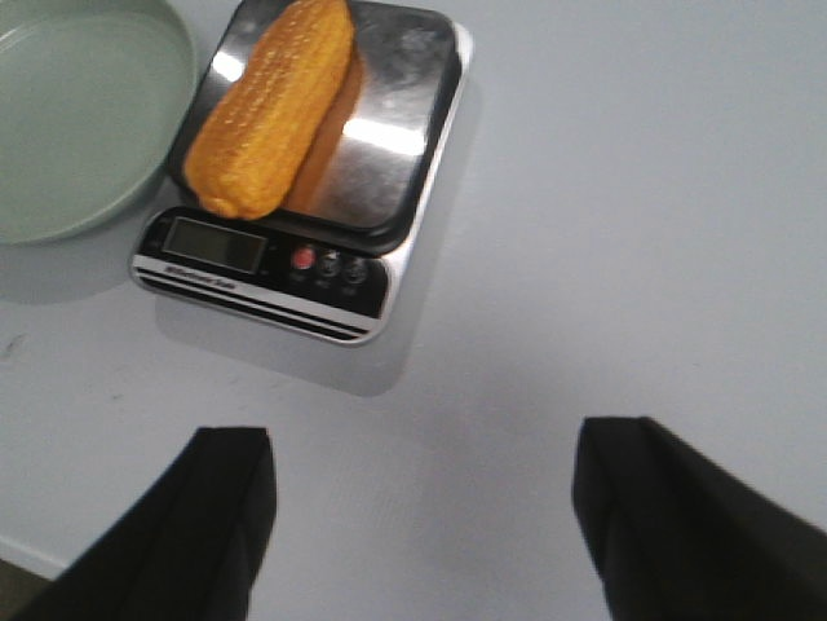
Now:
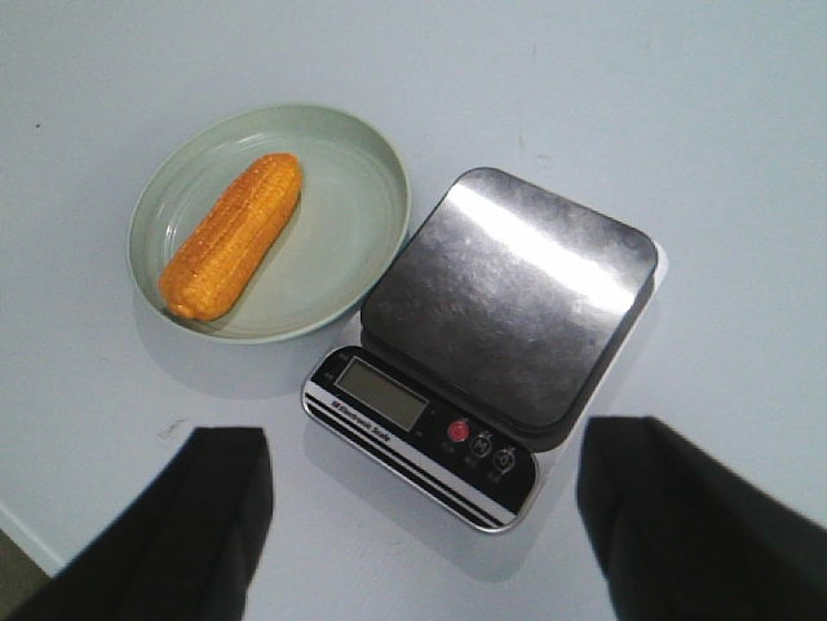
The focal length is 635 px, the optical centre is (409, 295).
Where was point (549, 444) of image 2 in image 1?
[395, 242]
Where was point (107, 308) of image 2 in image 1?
out of view
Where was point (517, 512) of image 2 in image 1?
[378, 315]
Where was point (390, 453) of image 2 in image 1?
[238, 299]
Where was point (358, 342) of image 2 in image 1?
[178, 201]
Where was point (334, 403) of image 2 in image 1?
[167, 268]
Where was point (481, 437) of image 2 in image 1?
[326, 257]
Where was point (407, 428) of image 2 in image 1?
[250, 271]
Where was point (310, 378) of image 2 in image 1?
[136, 252]
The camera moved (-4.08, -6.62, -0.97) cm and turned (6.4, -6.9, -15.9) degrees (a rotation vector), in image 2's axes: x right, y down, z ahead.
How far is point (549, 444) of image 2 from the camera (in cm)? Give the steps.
In image 1: (395, 242)
Lens distortion: small
With the camera's turn undone = (395, 242) rotated by (-6.4, 6.9, 15.9) degrees = (476, 321)
Disparity in y = 321 - 444 = -123 px
Pixels from centre = 321 - 295 = 26 px
Depth = (focal length * move down - pixels from centre * move ahead) / disparity = (635 * (-6.62) - 26 * (-0.97)) / (-123) = (-4203.7 - (-25.22)) / (-123) = -4178.48 / (-123) = 34.0 cm
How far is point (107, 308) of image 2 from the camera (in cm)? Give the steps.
In image 1: out of view, so can't triangulate
Depth by eye ≈ 44.8 cm
